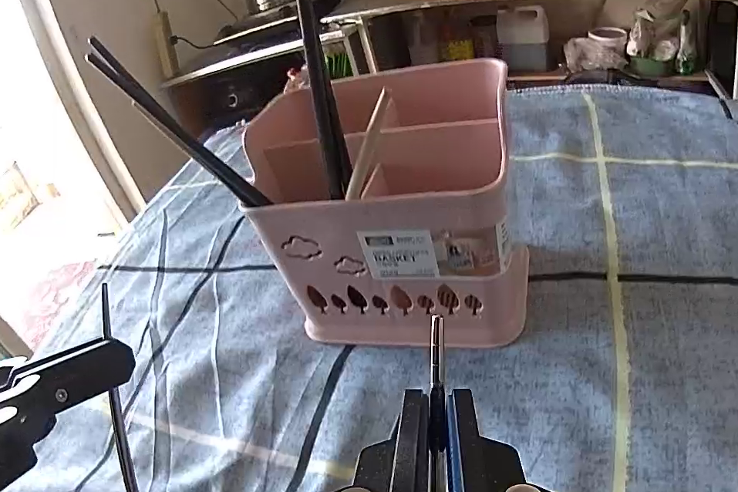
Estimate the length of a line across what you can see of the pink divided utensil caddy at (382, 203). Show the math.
Physical size ≈ 17.1 cm
Edges: (368, 75), (399, 344)
Size in pixels = √((399 − 368)² + (344 − 75)²) = 271 px
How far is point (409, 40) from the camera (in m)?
1.402
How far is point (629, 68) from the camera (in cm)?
127.2
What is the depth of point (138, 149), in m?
1.289
